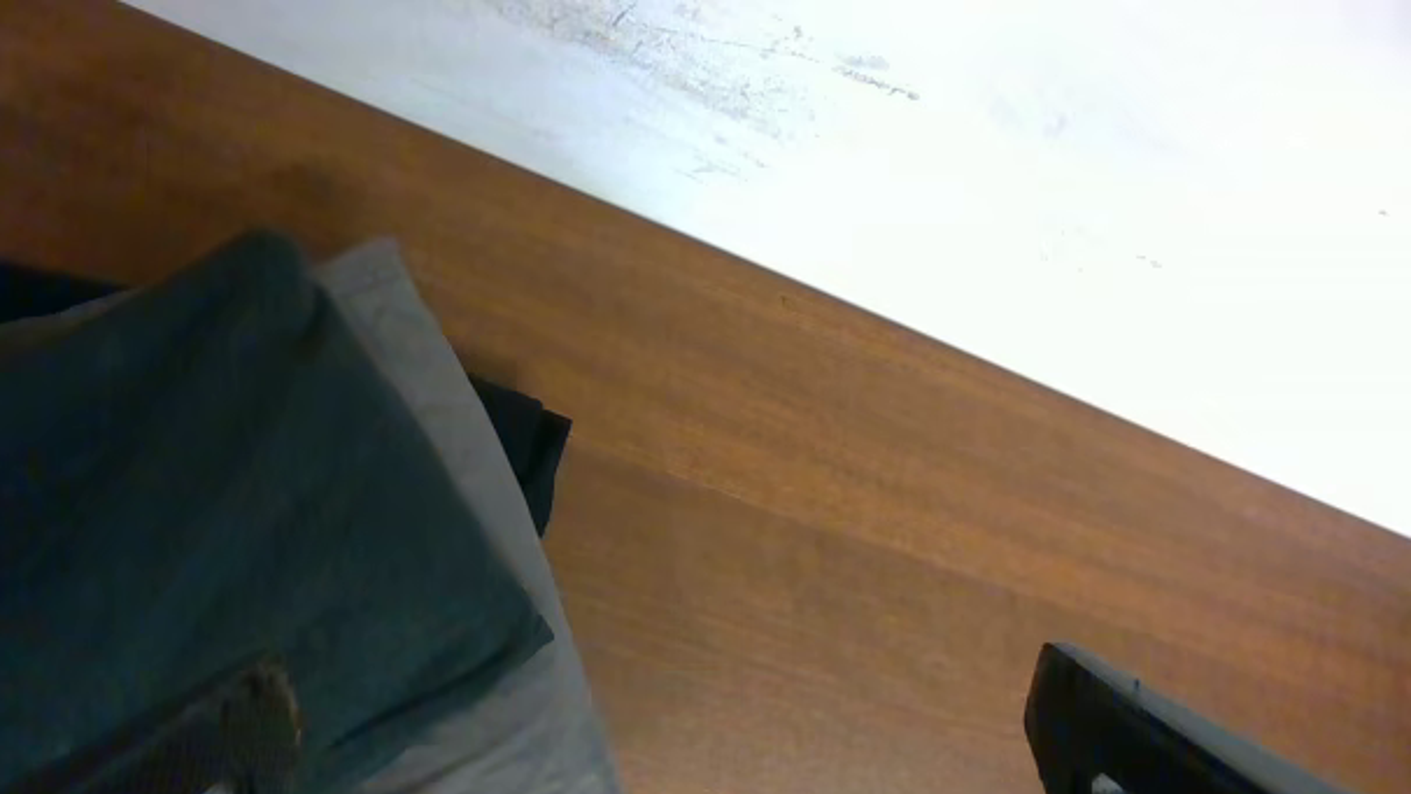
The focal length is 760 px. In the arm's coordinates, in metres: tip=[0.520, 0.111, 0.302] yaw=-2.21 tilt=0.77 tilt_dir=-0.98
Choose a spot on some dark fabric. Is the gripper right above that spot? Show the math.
Dark fabric: pixel (196, 513)
Spot straight below the gripper: (491, 638)
Offset right in the image ≈ -0.100 m
Offset up in the image ≈ 0.039 m
Image right, in the arm's axes = (cos(yaw), sin(yaw)) = (cos(-2.21), sin(-2.21)) = (-0.597, -0.803)
Image up, in the arm's axes = (-sin(yaw), cos(yaw)) = (0.803, -0.597)
Move = offset right * image right + offset up * image up = -0.100 * (-0.597, -0.803) + 0.039 * (0.803, -0.597) = (0.091, 0.057) m
Target = tip + move = (0.520, 0.111) + (0.091, 0.057) = (0.611, 0.168) m
Distance to move = sqrt(0.091^2 + 0.057^2) = 0.107 m
Lined up (within 0.02 m)? 0.107 >= 0.02, so no
